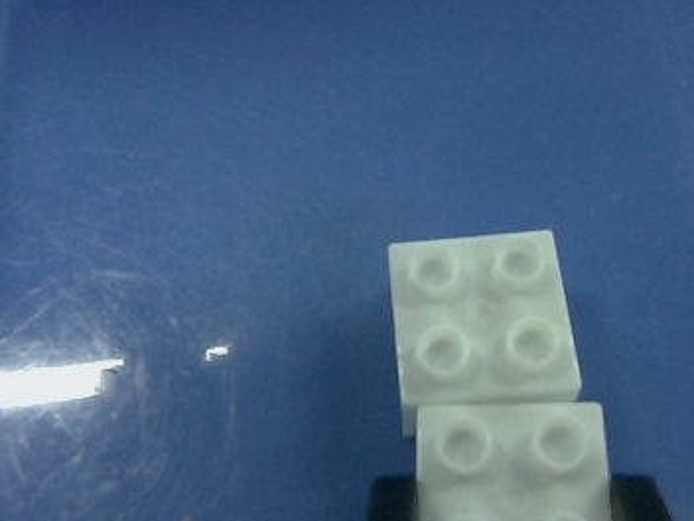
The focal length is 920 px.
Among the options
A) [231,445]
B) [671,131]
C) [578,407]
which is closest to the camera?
[578,407]

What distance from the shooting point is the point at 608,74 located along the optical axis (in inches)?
8.37

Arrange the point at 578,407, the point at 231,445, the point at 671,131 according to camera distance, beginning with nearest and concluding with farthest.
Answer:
the point at 578,407
the point at 231,445
the point at 671,131

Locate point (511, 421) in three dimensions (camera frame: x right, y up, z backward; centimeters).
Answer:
(2.8, -2.7, -15.5)

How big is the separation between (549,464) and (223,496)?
0.062 metres

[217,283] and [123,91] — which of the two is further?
[123,91]

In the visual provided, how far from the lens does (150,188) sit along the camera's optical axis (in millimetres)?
207

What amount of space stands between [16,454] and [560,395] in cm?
10.3

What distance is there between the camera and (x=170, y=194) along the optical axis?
20.6 cm

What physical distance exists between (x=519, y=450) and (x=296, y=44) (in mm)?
117

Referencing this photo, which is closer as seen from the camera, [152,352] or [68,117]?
[152,352]

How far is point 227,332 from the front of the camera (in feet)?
0.626

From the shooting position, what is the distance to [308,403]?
0.183 m

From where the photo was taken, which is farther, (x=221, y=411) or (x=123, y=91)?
(x=123, y=91)

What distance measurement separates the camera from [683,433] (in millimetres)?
174

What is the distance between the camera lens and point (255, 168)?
20.8 cm

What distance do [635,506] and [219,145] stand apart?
120 millimetres

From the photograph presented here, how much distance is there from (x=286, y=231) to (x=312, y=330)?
0.024 meters

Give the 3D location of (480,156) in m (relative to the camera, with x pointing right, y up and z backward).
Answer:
(0.030, 0.023, -0.205)

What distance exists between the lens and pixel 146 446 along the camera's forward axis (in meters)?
0.182

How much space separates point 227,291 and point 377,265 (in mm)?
31

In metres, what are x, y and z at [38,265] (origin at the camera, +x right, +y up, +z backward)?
(-0.064, -0.001, -0.201)

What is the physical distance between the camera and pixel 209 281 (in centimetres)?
19.6
